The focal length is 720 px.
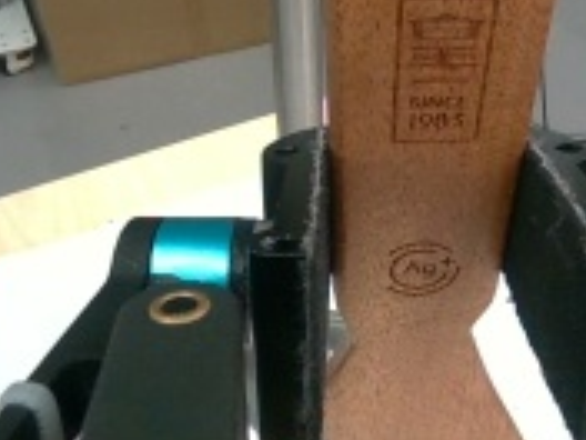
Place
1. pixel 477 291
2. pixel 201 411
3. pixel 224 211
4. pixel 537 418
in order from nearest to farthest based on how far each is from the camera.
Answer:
1. pixel 201 411
2. pixel 477 291
3. pixel 537 418
4. pixel 224 211

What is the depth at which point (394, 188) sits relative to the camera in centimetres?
9.4

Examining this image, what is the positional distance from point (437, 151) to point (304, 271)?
2.6cm

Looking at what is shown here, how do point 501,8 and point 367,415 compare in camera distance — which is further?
point 367,415

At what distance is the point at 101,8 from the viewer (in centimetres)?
180.0

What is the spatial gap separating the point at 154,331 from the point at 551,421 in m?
0.395

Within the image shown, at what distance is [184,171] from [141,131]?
1.151m

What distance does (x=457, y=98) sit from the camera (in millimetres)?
86

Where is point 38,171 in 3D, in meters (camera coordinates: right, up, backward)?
(-0.558, 0.110, -1.634)

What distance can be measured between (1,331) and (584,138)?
151.0 cm

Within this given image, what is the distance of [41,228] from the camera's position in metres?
0.577

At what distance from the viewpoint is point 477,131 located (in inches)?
3.51

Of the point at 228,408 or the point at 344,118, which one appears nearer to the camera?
the point at 228,408

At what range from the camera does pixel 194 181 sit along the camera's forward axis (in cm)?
61.0

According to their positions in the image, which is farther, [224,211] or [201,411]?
[224,211]

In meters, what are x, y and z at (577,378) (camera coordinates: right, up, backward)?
(0.032, -0.018, -0.081)

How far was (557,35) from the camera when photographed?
2060mm

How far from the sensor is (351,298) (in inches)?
4.03

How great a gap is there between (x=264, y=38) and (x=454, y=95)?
6.553 ft

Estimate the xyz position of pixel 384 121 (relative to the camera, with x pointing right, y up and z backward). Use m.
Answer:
(0.011, 0.012, -0.088)

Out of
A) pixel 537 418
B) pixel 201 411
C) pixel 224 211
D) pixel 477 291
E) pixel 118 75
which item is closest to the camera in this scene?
pixel 201 411

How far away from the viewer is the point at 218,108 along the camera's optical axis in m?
1.793

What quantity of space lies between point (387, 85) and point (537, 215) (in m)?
0.025
